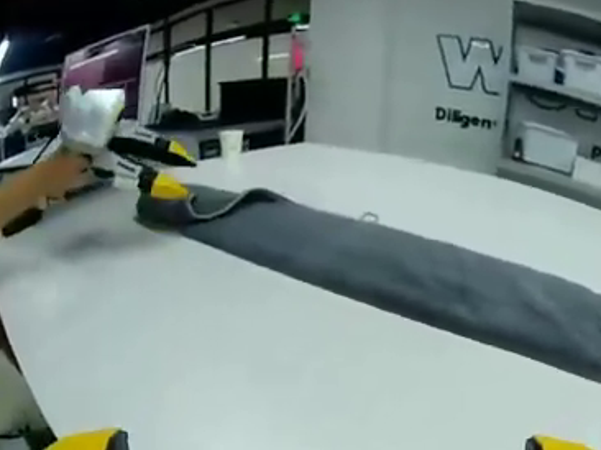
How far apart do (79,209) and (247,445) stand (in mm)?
634

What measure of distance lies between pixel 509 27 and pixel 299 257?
2796mm

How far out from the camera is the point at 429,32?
2.381m

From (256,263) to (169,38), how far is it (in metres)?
5.650

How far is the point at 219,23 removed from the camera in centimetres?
412.1

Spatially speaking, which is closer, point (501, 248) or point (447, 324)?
point (447, 324)

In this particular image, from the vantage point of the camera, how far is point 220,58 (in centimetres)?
429.2

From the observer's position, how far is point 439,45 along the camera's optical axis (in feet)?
7.804

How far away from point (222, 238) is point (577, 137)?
8.964ft

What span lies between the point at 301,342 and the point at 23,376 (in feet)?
0.794

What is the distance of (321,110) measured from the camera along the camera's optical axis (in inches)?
116.31

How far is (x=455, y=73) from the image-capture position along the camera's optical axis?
239.0 centimetres

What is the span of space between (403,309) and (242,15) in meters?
4.652

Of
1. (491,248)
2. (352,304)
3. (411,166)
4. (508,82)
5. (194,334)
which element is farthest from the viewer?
(508,82)

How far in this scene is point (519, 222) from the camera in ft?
1.910

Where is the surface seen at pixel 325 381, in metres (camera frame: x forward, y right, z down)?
(0.220, 0.017, 0.107)

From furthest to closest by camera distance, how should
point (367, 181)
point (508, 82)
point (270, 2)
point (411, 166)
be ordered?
point (270, 2)
point (508, 82)
point (411, 166)
point (367, 181)

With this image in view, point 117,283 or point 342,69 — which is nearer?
point 117,283

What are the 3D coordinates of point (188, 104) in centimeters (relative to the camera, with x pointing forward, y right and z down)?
(483.5, -167.5, -185.7)

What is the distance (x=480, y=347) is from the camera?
0.250 metres

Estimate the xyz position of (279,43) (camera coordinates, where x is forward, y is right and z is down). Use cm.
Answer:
(374.9, -25.8, -218.2)

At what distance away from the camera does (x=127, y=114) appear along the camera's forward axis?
0.694 meters

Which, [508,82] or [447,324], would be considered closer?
[447,324]
